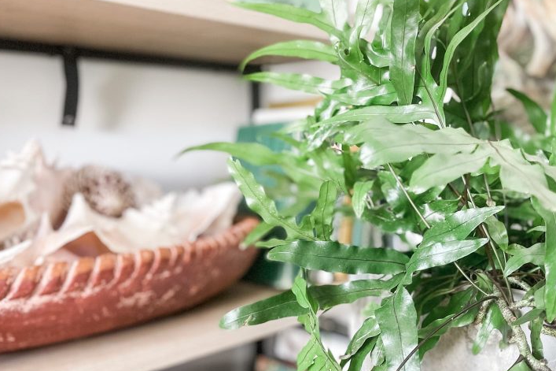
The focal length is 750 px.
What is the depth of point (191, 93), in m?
0.961
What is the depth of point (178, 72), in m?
0.943
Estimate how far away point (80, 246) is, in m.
0.691
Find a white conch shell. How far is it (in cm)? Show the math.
Location: (156, 220)
Opposite edges: (57, 231), (236, 209)
Span in pixels = sqrt((236 - 57)^2 + (231 - 209)^2) = 180 px
Real span: about 17.6 cm
Depth = focal length * real span / span in pixels = 750 * 17.6 / 180 = 73.3 cm
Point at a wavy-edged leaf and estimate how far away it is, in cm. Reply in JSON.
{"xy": [406, 24], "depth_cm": 51.5}
